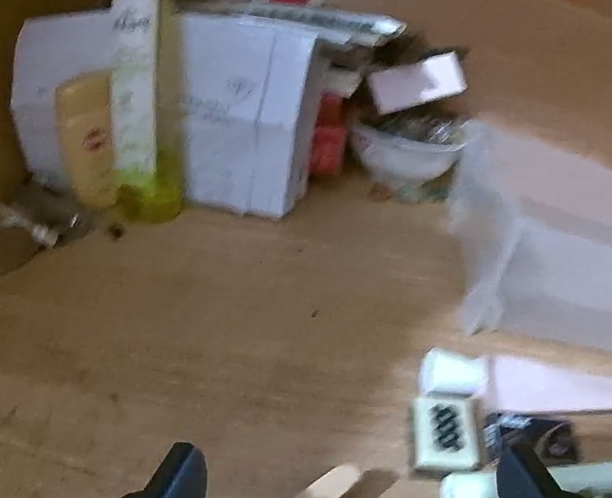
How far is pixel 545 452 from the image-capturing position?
0.535 ft

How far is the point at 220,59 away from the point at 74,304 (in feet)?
0.56

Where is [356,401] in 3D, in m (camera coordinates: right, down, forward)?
(0.023, 0.069, 0.191)

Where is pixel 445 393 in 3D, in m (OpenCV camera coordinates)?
(0.063, 0.064, 0.184)

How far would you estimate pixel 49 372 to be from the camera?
0.19 m

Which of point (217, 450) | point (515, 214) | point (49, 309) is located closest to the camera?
point (217, 450)

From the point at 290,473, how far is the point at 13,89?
0.34m

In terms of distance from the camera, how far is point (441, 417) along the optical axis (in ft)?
0.55

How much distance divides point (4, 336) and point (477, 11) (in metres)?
0.45

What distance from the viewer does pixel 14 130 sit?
11.78 inches

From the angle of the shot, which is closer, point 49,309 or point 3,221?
point 49,309

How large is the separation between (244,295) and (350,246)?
0.09 meters

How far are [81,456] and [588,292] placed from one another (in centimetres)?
26.7

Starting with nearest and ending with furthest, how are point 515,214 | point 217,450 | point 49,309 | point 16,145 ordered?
point 217,450
point 515,214
point 49,309
point 16,145

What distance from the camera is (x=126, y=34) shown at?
0.23 metres

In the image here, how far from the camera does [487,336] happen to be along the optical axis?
234 mm

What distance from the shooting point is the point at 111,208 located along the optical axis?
0.985 ft

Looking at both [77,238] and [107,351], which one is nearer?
[107,351]

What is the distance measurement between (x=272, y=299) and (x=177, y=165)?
13.2 centimetres

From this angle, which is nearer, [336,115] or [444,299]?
[444,299]

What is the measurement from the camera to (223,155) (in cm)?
29.5

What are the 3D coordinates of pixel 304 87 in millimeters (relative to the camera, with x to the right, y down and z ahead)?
(-3, -101, 261)

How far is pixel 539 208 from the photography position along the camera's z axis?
343 millimetres
